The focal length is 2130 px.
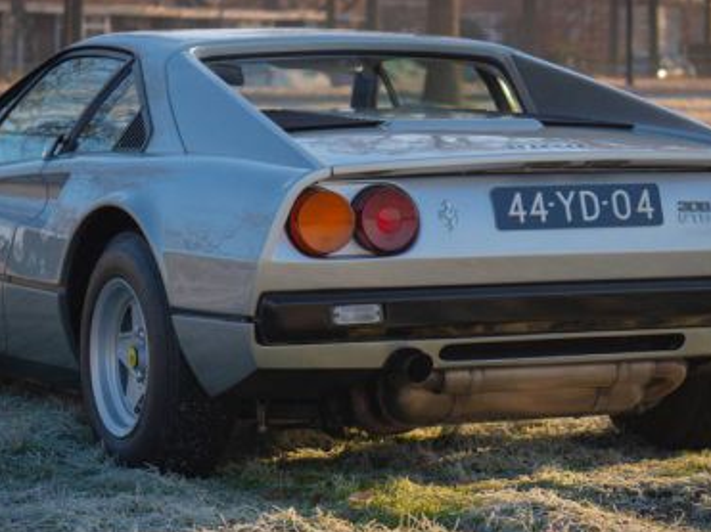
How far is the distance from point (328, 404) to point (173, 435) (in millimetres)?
438

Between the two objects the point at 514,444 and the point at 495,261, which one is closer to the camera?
the point at 495,261

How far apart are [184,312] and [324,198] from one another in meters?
0.57

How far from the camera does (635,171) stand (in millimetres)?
5806

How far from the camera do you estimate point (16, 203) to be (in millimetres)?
6880

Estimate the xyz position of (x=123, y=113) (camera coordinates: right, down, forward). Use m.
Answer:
(-0.72, -0.47, 6.61)

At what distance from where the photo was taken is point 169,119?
245 inches

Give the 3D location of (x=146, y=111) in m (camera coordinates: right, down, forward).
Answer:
(-0.63, -0.46, 6.39)

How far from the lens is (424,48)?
23.0 ft

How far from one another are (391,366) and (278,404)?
1.63 ft

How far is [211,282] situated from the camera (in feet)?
18.3

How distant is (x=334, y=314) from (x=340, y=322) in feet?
0.08

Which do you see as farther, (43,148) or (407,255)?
(43,148)

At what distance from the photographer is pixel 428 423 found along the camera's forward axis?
5.83 m

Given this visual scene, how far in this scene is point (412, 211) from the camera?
18.0ft

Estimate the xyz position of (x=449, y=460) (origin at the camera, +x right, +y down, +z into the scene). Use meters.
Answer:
(0.28, 0.58, 6.34)

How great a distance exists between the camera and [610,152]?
5761 mm

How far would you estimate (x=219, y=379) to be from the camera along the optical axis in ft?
18.5

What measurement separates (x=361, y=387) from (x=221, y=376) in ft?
1.29

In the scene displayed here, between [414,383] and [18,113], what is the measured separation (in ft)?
7.83

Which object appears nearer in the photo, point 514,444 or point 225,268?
point 225,268
